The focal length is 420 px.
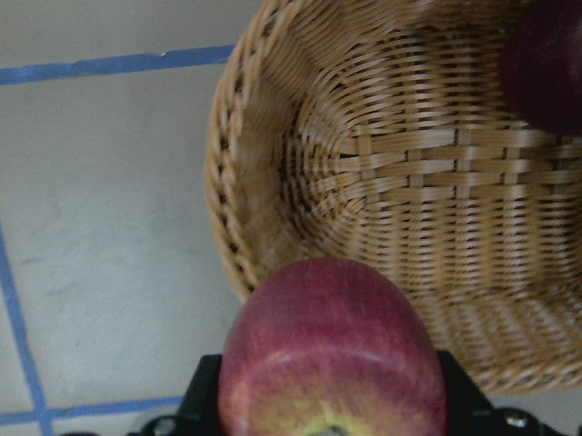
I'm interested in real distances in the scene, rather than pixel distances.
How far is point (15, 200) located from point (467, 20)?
30.5cm

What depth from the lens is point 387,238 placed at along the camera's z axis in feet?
0.912

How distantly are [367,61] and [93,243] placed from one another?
8.41 inches

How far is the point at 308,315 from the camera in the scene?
140 millimetres

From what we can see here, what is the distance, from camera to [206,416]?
0.394ft

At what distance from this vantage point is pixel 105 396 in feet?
1.023

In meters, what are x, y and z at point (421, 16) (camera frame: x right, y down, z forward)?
(0.073, -0.115, 0.241)

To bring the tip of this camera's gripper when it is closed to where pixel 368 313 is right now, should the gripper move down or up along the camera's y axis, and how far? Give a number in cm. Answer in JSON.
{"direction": "up", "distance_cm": 2.6}

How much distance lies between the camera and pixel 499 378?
9.28 inches

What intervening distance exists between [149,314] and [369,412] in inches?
8.25

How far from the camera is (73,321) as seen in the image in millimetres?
297

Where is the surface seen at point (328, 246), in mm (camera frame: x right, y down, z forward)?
(24, 19, 279)

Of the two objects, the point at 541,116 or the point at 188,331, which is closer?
the point at 541,116

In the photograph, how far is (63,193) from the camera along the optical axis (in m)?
0.276

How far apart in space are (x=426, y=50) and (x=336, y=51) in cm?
5.6

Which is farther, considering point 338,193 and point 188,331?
point 188,331

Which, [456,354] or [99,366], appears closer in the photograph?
[456,354]

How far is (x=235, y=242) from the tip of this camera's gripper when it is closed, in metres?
0.083

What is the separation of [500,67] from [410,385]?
0.185 m

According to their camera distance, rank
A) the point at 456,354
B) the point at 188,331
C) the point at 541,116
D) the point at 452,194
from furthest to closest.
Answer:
the point at 188,331
the point at 452,194
the point at 456,354
the point at 541,116

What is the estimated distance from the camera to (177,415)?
0.112 m

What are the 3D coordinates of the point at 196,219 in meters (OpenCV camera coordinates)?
(-0.064, 0.001, 0.283)

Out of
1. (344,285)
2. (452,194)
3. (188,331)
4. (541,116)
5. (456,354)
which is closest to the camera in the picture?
(344,285)

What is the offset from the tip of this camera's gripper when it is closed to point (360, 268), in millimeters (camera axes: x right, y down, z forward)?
(15, -38, 7)

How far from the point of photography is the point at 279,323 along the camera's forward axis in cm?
14.1

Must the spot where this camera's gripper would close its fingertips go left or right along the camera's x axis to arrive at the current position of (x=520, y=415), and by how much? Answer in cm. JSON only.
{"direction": "right", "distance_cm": 4.5}

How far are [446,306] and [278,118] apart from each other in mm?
164
